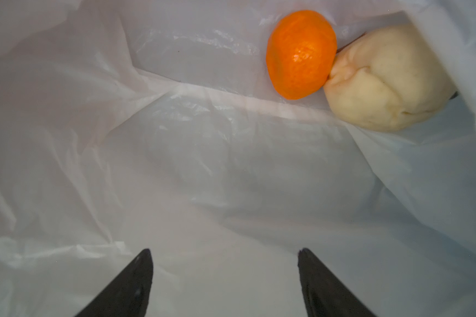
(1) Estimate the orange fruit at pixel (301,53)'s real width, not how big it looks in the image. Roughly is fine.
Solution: About 56 mm.
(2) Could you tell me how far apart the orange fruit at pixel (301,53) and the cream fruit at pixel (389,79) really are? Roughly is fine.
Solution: About 60 mm.
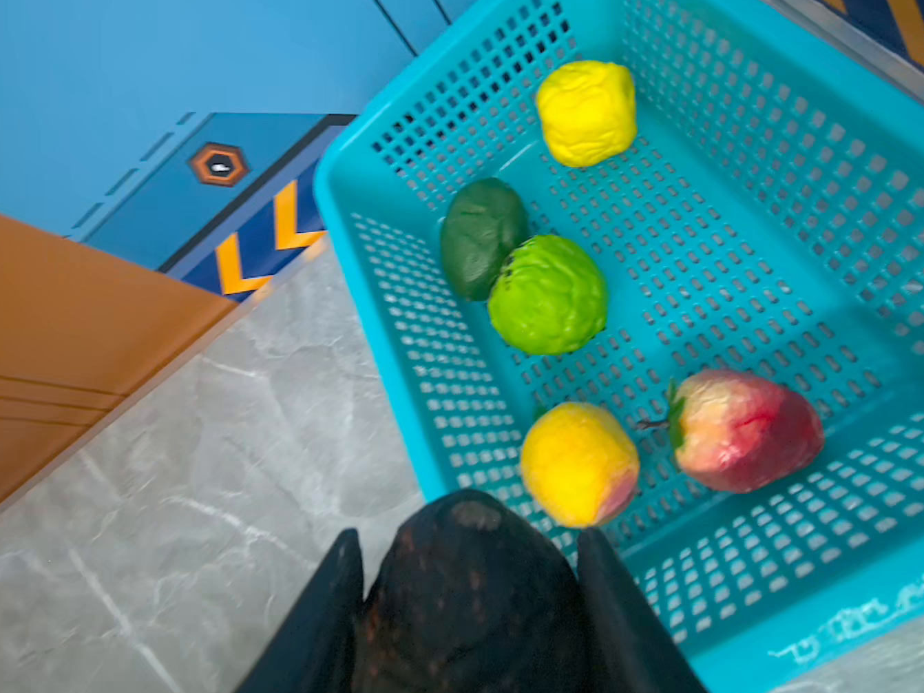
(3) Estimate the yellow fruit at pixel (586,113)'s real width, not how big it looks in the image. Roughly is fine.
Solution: About 63 mm.
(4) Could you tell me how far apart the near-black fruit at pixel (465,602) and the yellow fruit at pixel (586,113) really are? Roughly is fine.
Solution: About 291 mm.
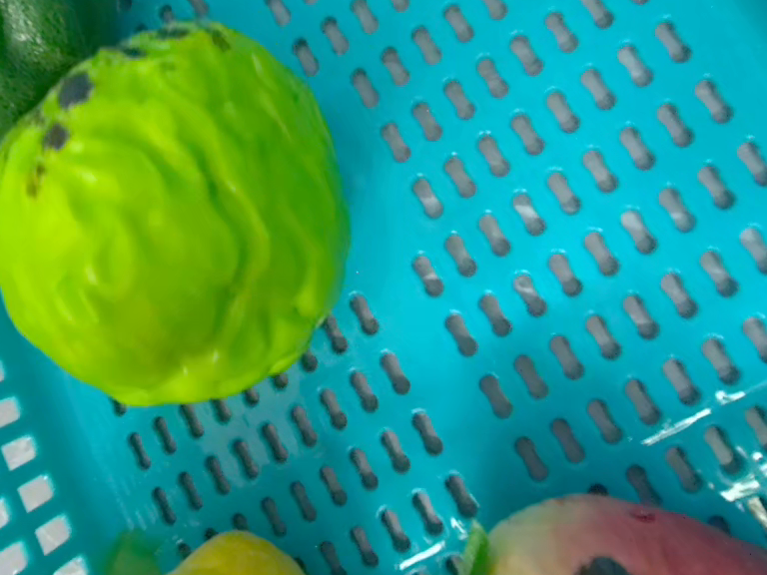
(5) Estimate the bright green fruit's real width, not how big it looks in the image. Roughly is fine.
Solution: About 70 mm.
